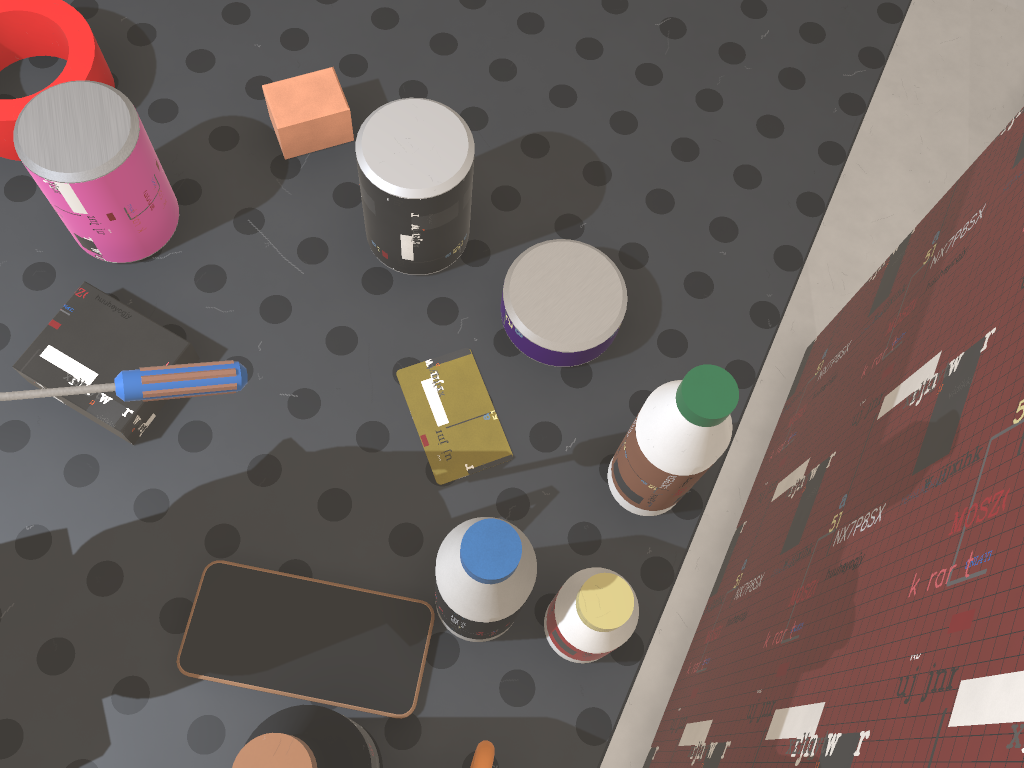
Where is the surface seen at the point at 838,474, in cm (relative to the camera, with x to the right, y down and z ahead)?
(31.4, 8.7, 95.1)

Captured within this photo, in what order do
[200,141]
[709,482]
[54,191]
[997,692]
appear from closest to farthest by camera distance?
[997,692] → [54,191] → [709,482] → [200,141]

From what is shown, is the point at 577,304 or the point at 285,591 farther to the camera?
the point at 577,304

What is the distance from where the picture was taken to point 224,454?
645mm

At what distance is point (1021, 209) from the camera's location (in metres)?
0.780

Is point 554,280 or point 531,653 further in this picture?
point 554,280

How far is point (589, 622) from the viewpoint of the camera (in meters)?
0.526

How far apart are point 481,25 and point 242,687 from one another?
0.523 metres

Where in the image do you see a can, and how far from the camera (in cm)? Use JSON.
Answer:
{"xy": [563, 302], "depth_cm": 66.4}

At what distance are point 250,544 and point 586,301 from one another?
0.885 ft

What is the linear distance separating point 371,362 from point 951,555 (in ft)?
1.286

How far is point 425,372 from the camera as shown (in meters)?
0.675

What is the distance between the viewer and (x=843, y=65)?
79.8 cm

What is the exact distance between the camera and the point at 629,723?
1.233 m

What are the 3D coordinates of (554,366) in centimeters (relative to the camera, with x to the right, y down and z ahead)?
(2.9, -1.2, 68.5)

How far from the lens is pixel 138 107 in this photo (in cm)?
73.5

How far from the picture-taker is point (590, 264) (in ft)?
2.217

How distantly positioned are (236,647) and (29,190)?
0.362 m
